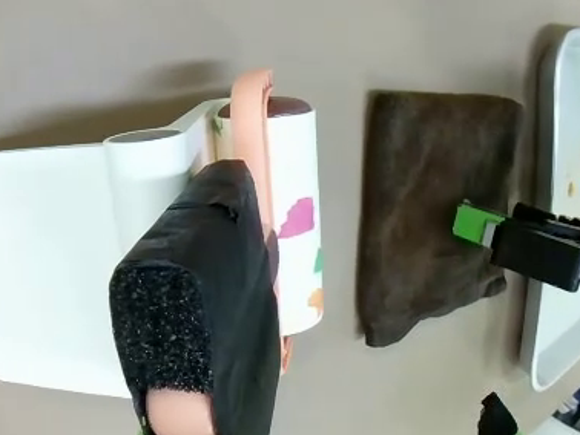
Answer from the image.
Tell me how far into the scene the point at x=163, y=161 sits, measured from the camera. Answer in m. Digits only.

0.16

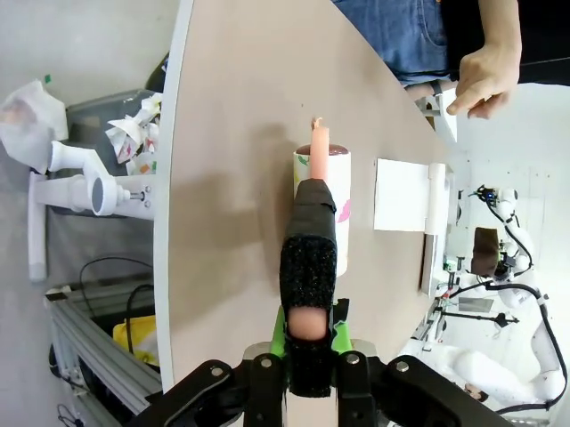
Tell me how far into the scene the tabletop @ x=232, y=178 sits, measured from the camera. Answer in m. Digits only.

0.21

